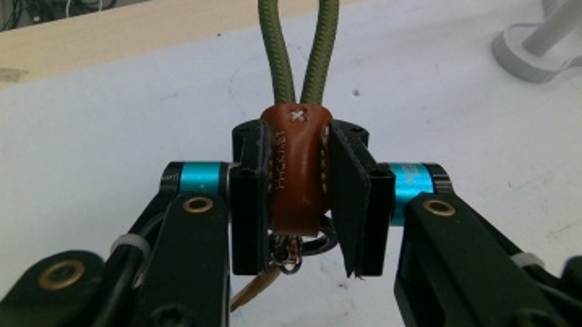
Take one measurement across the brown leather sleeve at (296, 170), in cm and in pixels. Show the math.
Physical span ~ 3.6 cm
Edges: (296, 104), (296, 233)
Span in the image = 233 - 104 = 129 px
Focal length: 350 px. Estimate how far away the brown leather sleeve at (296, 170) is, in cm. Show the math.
Depth = focal length * physical span / span in the image = 350 * 3.6 / 129 = 9.8 cm
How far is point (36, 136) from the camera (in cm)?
23.2
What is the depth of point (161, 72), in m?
0.269
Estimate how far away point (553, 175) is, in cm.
25.8
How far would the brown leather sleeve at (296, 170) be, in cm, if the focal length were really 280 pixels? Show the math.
Depth = focal length * physical span / span in the image = 280 * 3.6 / 129 = 7.8 cm
